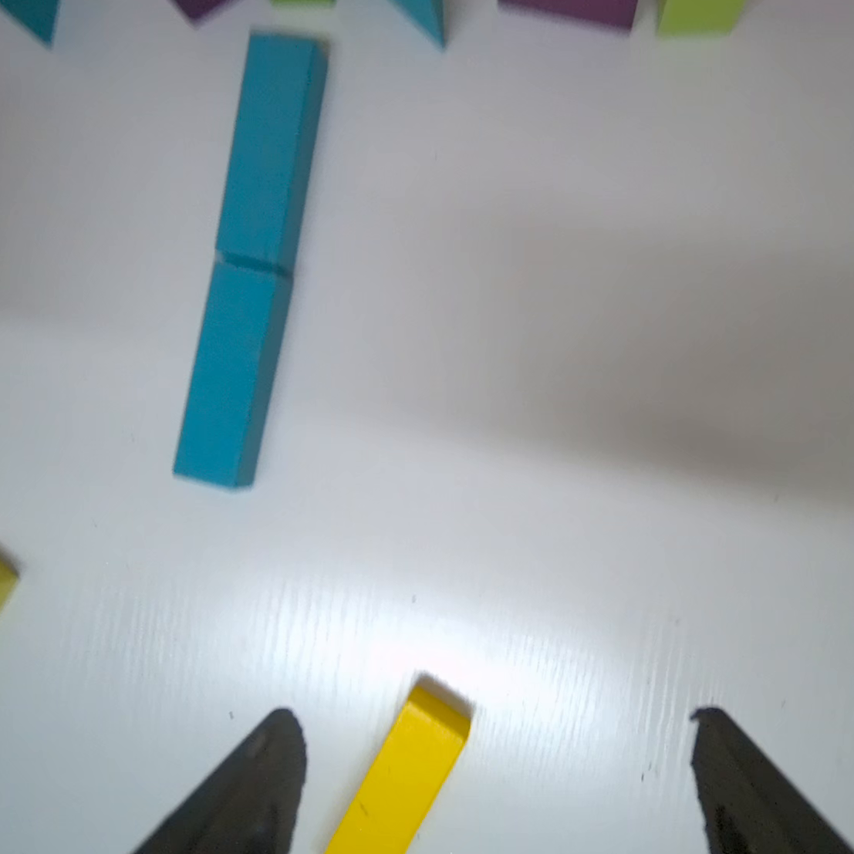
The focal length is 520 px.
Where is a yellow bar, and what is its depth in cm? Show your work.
Pixel: (425, 740)
Opposite edges: (358, 789), (420, 823)
Apparent span = sqrt((420 - 358)^2 + (823 - 789)^2) = 71 px
Real span ≈ 2.9 cm
Distance = focal length * real span / apparent span = 520 * 2.9 / 71 = 21.2 cm
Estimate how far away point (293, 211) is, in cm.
23.1
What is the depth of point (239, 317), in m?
0.226
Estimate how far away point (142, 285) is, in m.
0.243
